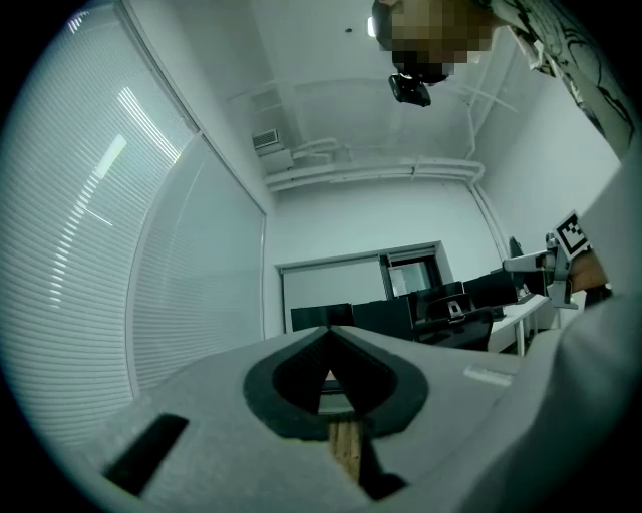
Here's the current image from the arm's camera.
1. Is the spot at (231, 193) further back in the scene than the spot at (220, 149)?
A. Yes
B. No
A. Yes
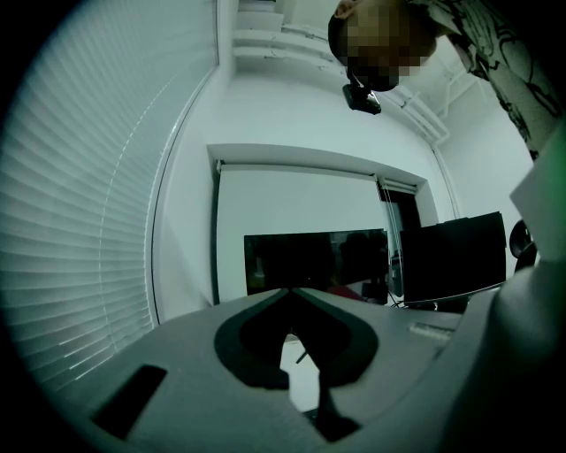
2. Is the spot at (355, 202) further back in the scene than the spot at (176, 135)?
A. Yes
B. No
A. Yes
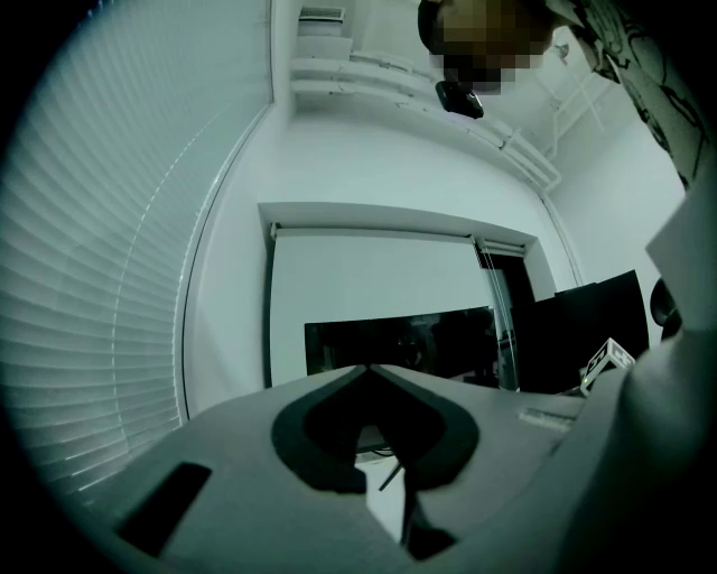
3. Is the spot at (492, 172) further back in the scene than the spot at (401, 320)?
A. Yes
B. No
A. Yes
